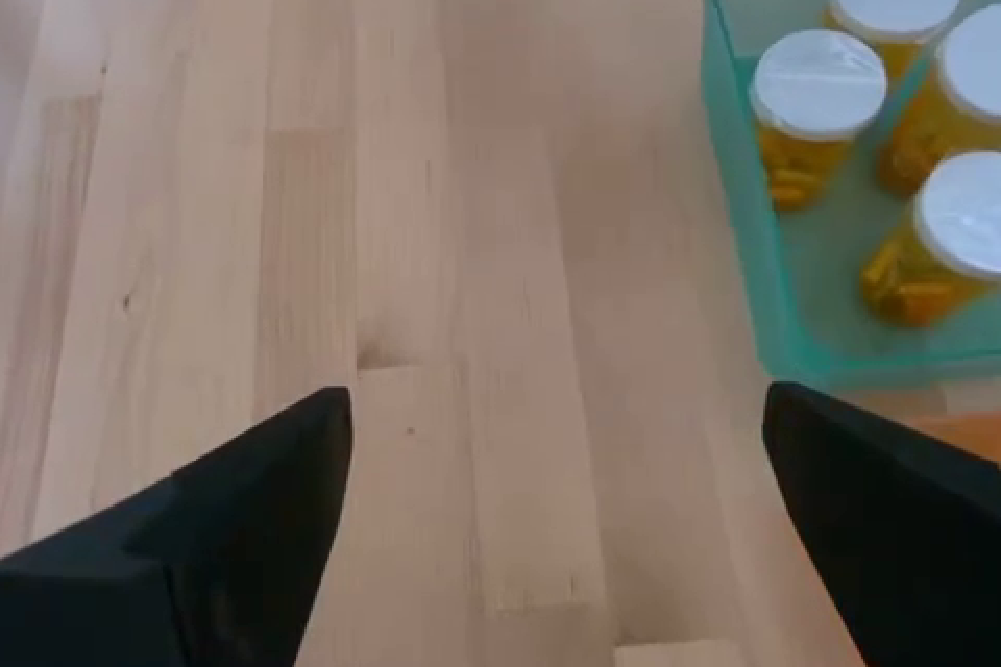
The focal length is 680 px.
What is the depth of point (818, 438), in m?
0.091
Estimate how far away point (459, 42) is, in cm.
35.0
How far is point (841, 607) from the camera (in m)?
0.088
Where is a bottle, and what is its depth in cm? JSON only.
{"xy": [985, 232], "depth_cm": 21.5}
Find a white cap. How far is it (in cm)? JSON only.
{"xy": [818, 84], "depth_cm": 24.1}
